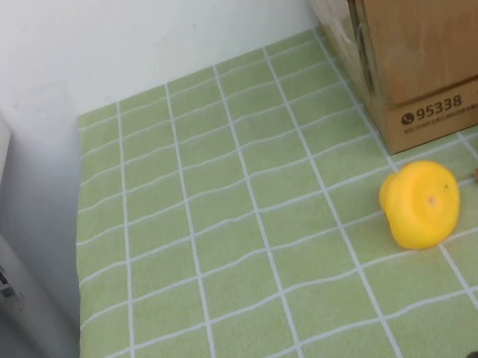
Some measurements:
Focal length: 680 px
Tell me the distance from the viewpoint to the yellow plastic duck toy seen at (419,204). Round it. approximately 37 centimeters
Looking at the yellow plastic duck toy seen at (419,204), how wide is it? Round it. approximately 4 centimeters
